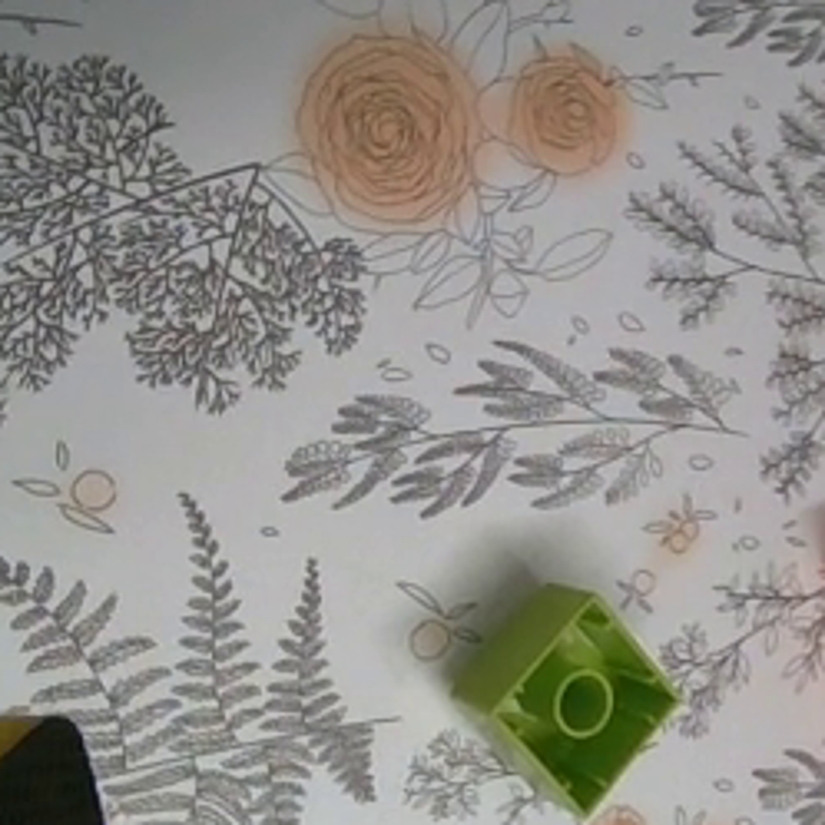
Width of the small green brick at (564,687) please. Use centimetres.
roughly 3.6 cm
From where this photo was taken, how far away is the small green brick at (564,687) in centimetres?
roughly 26.1 cm
